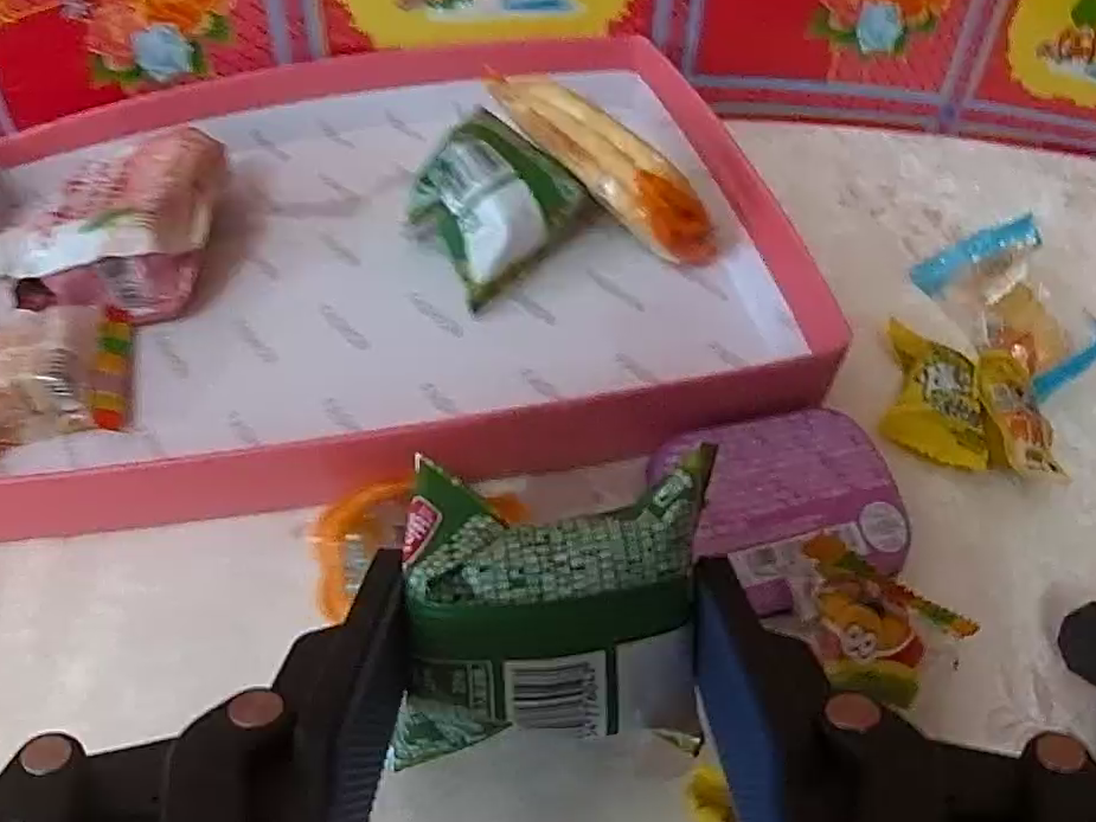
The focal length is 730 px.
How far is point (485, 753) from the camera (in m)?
0.131
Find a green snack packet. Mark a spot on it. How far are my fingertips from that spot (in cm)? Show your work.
Where the fingertips would meet: at (544, 571), depth ≈ 13.1 cm
Green snack packet: at (565, 624), depth ≈ 10.0 cm
Ahead = object depth - fingertip depth = 10.0 - 13.1 = -3.1 cm
Right of the fingertips ≈ 0.3 cm
Down from the fingertips ≈ 0.0 cm
Straight-line distance = √(ahead² + right² + down²) = √((-3.1)² + 0.3² + 0.0²) = 3.1 cm
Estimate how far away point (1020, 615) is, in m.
0.148
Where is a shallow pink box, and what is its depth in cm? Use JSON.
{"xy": [328, 352], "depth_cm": 19.5}
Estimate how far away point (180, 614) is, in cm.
14.5
